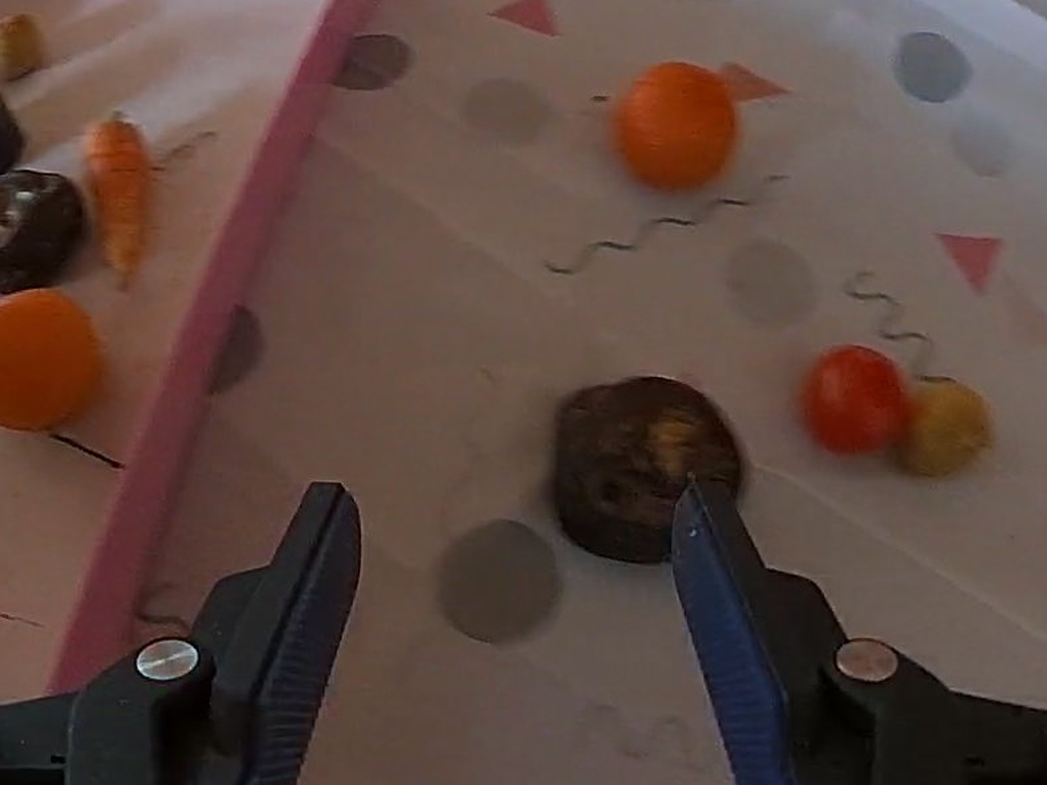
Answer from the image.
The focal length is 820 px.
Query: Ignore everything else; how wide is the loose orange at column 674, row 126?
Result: 3.9 centimetres
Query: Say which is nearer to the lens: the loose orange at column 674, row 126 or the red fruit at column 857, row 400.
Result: the red fruit
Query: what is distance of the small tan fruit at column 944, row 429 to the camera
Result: 19.5 centimetres
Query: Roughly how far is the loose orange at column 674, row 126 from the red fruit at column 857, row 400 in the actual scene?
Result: 9.4 centimetres
